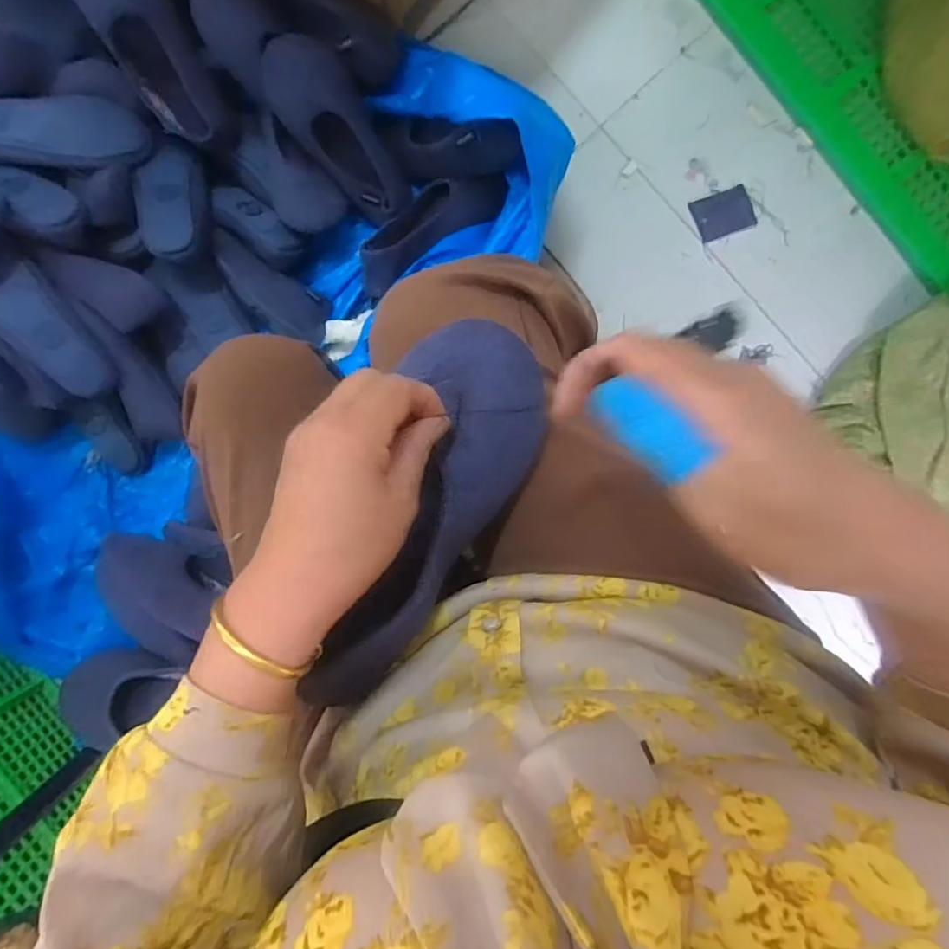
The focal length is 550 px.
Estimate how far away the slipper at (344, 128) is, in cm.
73.3
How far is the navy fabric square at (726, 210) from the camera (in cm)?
78.4
